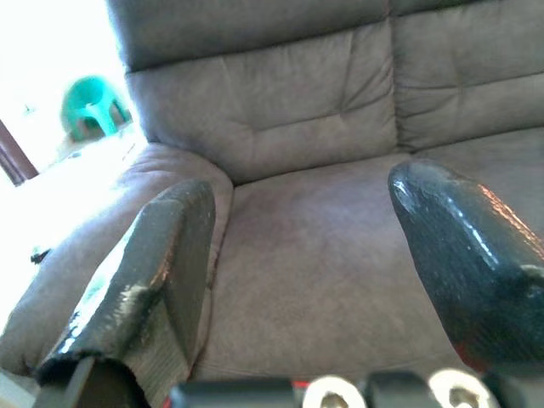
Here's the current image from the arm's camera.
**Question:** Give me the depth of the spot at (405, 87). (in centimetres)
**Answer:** 86.8 centimetres

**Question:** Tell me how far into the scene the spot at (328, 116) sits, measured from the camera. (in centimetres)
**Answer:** 86.5 centimetres

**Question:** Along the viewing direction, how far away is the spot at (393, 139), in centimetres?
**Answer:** 89.4 centimetres

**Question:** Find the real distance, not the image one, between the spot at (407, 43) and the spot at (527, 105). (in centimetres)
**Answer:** 33.8 centimetres

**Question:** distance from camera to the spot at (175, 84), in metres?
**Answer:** 0.862 metres

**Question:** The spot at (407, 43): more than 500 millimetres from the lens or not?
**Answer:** yep

